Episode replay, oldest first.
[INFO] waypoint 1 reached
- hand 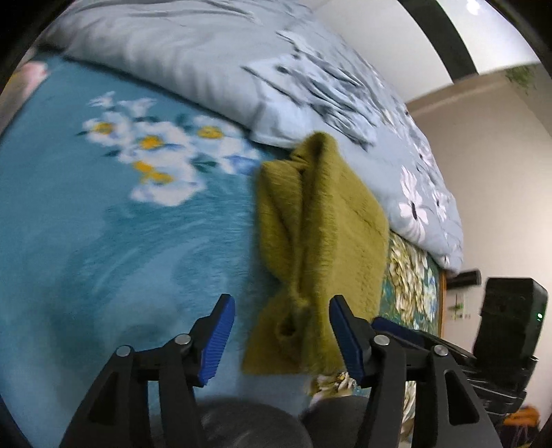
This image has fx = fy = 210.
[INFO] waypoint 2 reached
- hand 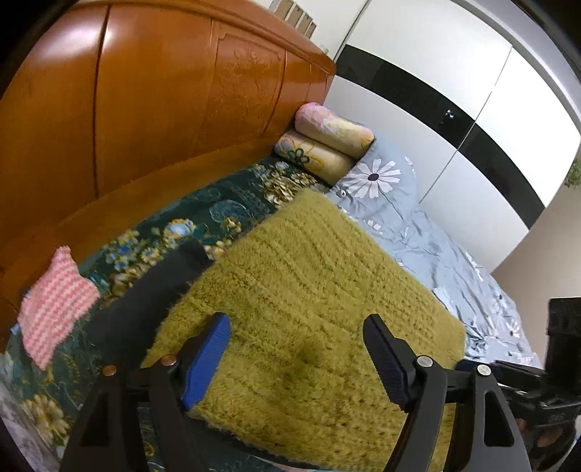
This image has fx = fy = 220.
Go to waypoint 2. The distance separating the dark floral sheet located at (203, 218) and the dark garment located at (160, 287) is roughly 365 mm.
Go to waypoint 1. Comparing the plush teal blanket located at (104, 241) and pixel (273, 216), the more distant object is pixel (273, 216).
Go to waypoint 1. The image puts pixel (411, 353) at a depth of 68 mm.
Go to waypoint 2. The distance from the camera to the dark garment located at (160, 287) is 206 mm.
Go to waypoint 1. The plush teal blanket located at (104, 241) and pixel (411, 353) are 229 mm apart.
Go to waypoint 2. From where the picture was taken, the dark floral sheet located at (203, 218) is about 536 mm away.
